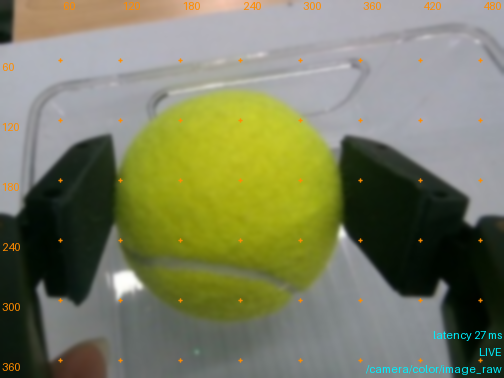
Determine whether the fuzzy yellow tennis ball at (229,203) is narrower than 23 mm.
No.
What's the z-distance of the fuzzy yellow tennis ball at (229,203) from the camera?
68 mm.
